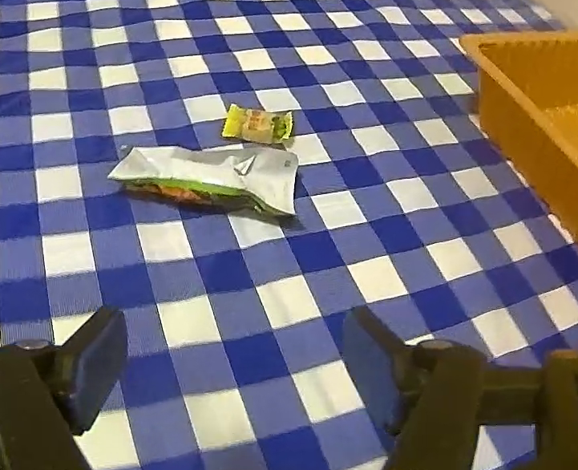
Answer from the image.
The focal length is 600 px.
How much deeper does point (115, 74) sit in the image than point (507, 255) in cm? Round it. 6
